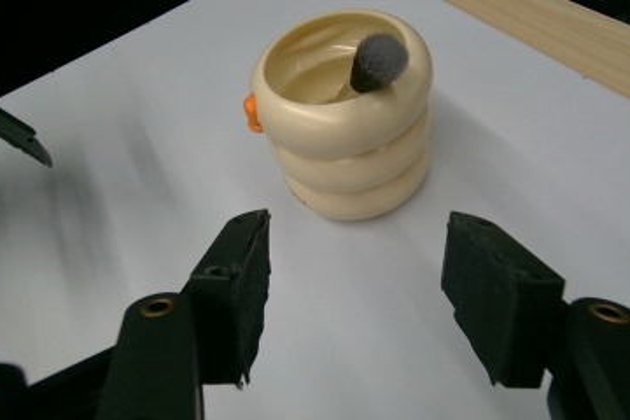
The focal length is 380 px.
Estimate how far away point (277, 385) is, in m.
0.216
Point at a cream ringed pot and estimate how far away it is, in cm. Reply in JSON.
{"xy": [349, 144], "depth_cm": 18.9}
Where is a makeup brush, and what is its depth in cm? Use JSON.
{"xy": [380, 56], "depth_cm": 15.6}
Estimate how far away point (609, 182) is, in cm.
23.7
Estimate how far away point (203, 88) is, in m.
0.378
